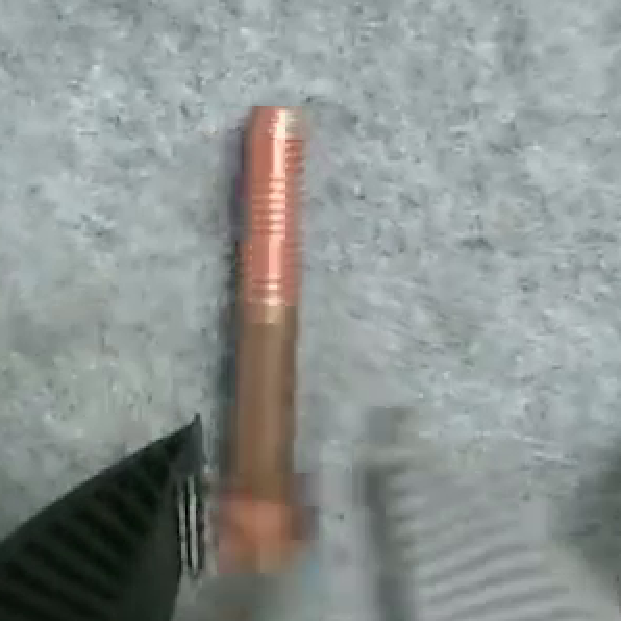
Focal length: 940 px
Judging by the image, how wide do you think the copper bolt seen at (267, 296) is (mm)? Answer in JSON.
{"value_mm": 10}
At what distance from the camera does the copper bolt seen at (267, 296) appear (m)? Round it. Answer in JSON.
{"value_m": 0.15}
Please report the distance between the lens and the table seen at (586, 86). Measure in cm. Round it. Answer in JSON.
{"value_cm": 14}
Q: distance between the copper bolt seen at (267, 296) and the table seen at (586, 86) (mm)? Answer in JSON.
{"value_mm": 57}
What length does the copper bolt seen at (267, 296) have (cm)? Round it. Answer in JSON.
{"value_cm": 7}
